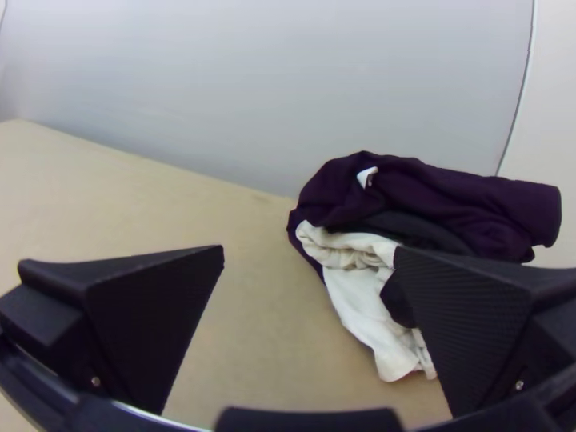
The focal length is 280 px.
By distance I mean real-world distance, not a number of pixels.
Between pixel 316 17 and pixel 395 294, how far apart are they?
21.57 inches

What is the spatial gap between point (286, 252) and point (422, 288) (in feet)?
0.99

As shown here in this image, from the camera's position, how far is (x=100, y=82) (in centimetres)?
52.0

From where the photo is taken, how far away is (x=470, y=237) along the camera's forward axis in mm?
196

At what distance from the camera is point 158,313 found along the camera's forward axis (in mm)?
68

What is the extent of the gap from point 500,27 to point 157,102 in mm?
899

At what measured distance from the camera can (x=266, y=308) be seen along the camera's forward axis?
0.28 m

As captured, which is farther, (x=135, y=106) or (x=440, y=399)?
(x=135, y=106)

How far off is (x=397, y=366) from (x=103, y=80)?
2.611ft

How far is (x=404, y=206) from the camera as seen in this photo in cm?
24.9

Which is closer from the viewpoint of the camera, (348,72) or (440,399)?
(440,399)

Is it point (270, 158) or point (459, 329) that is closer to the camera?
point (459, 329)

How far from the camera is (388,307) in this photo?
0.21m

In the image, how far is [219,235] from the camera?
1.238ft

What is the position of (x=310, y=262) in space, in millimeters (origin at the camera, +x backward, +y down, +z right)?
(-369, 63, 29)

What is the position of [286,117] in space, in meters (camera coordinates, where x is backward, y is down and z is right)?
(-0.559, -0.209, -0.006)

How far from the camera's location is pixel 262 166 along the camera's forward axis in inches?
23.67

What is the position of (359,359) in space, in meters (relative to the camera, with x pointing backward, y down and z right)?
(-0.233, 0.140, 0.065)

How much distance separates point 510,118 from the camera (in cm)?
53.0

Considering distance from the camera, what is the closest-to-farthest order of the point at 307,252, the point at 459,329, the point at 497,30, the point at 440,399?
the point at 459,329 → the point at 440,399 → the point at 307,252 → the point at 497,30

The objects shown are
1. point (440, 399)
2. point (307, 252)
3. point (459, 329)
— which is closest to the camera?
point (459, 329)

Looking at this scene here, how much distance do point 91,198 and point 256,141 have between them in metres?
0.36

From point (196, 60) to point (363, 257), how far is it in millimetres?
527
